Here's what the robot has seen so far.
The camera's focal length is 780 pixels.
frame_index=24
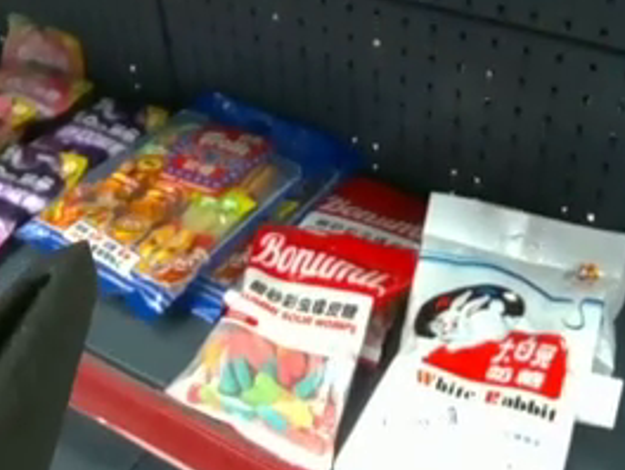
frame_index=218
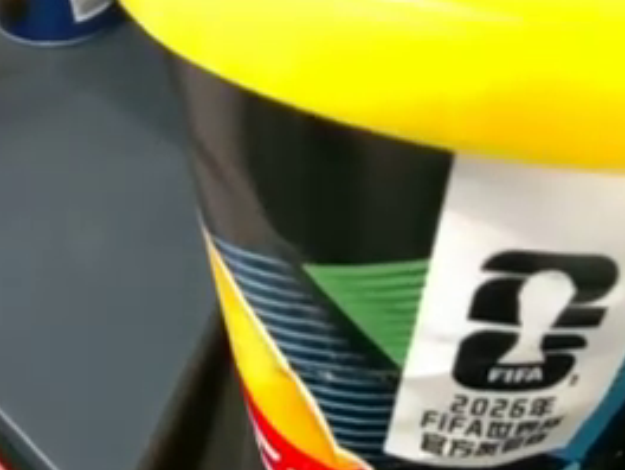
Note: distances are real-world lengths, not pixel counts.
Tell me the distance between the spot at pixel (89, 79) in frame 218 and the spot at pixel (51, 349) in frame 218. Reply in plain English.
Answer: The distance from the spot at pixel (89, 79) in frame 218 to the spot at pixel (51, 349) in frame 218 is 16.9 centimeters.
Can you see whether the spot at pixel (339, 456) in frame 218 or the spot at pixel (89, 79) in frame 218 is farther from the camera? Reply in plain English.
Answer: Of the two, the spot at pixel (339, 456) in frame 218 and the spot at pixel (89, 79) in frame 218, the farther is the spot at pixel (89, 79) in frame 218.
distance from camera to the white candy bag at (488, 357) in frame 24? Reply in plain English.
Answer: The camera depth at the white candy bag at (488, 357) in frame 24 is 49.3 centimeters.
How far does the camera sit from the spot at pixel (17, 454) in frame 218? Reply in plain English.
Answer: The range from the camera to the spot at pixel (17, 454) in frame 218 is 25.1 centimeters.
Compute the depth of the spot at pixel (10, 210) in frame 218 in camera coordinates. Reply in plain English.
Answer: The spot at pixel (10, 210) in frame 218 sits 32.5 centimeters from the camera.
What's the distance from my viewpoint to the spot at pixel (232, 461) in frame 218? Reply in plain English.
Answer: The estimated depth of the spot at pixel (232, 461) in frame 218 from the camera is 8.9 centimeters.
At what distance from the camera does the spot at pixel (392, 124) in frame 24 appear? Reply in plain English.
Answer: Looking through the camera, the spot at pixel (392, 124) in frame 24 is about 67.5 centimeters away.
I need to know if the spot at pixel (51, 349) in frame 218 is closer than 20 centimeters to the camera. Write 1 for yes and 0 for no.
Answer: 0
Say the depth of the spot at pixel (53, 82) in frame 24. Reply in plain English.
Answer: The range from the camera to the spot at pixel (53, 82) in frame 24 is 84.4 centimeters.
